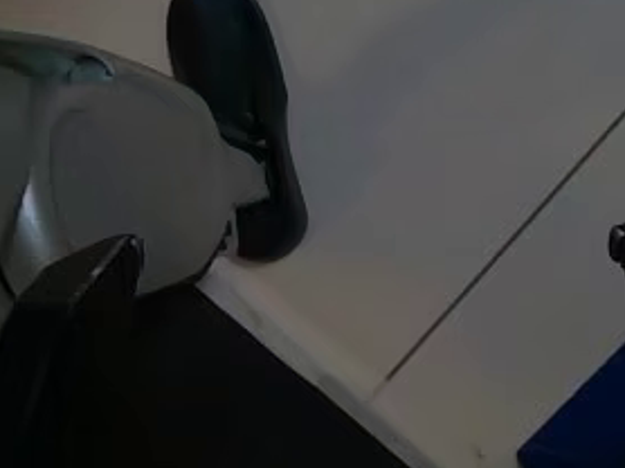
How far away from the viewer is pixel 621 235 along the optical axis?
11.5 cm

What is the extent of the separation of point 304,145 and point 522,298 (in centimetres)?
18.2

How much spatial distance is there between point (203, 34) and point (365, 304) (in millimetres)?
216

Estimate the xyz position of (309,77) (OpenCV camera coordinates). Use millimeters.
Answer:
(-2, -107, 615)

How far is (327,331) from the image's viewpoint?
65.0 cm

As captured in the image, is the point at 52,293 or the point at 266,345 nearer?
the point at 52,293

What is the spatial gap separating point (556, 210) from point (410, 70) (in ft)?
0.448

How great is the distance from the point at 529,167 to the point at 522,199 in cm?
2.2

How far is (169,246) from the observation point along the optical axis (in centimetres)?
31.4

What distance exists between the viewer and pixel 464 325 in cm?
64.2

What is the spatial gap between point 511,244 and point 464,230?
33 mm

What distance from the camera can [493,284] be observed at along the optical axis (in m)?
0.634

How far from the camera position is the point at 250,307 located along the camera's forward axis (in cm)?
65.3

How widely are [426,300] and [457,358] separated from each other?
1.80 inches

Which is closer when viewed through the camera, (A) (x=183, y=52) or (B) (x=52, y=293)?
(B) (x=52, y=293)

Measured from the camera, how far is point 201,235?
355 mm

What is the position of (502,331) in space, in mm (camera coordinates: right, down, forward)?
(130, 65, 639)

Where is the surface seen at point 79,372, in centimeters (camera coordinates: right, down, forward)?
(-2.2, 1.3, 8.9)

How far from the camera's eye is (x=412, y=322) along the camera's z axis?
643 mm

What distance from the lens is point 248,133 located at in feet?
1.937
